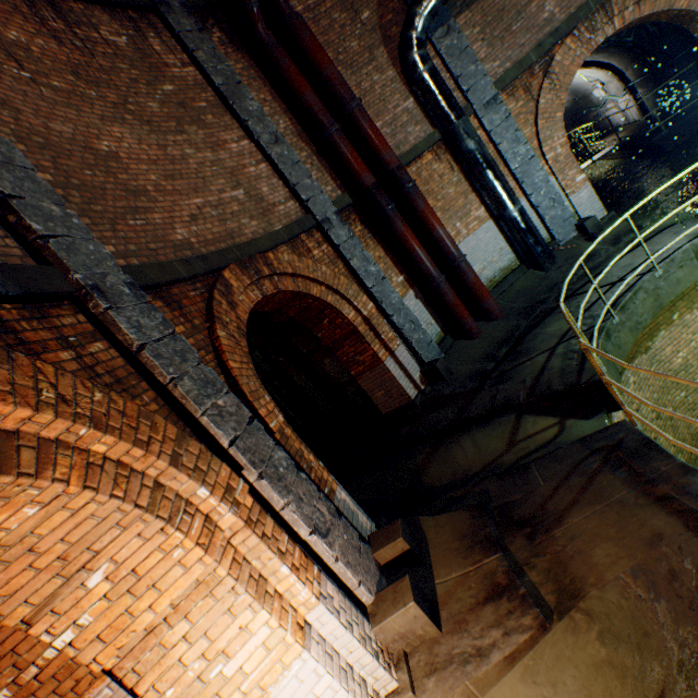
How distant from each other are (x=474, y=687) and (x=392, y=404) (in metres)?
5.33

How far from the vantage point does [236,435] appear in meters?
3.32

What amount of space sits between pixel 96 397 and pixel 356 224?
23.3ft

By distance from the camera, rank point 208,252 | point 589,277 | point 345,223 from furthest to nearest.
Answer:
point 345,223
point 589,277
point 208,252

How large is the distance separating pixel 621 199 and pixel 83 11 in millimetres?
14734

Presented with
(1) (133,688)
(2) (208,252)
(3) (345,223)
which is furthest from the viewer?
(3) (345,223)

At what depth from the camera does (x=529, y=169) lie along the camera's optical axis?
9188 millimetres

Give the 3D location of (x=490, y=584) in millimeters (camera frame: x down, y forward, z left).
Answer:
(2381, 3535, -1431)

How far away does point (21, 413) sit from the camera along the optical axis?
176 cm

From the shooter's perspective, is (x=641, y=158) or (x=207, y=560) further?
(x=641, y=158)

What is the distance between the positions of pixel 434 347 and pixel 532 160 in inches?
222

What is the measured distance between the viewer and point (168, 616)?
2332mm

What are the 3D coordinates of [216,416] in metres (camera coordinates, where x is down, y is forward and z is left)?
(0.62, 3.23, 1.23)

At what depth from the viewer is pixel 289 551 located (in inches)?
118

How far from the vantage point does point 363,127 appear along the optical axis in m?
7.92

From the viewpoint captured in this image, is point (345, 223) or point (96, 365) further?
point (345, 223)

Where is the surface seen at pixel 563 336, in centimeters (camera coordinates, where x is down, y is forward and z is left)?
(-24, 667, -409)

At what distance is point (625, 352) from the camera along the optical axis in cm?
618

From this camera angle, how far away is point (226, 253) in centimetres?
548

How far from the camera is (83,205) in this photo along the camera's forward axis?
3863 millimetres

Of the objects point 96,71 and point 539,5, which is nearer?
point 96,71

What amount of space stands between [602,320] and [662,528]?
4.22 meters

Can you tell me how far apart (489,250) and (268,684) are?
981 centimetres
